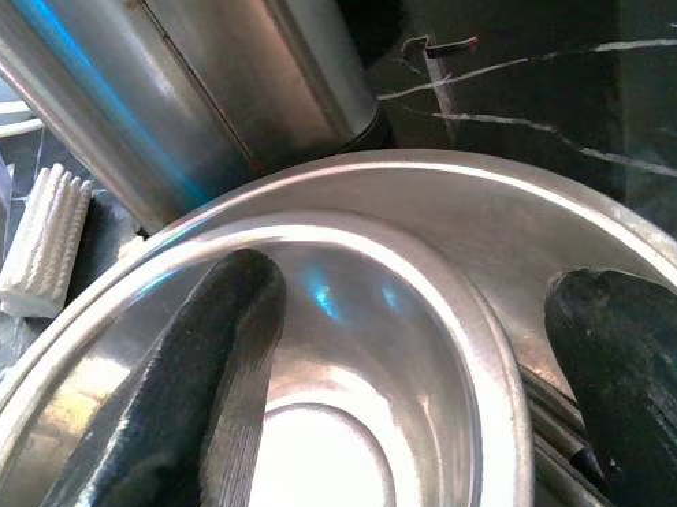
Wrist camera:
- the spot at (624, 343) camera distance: 7.2 cm.
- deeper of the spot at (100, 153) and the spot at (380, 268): The spot at (100, 153).
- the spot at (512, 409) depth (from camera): 8.5 cm.
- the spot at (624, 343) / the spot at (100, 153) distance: 16.6 cm.
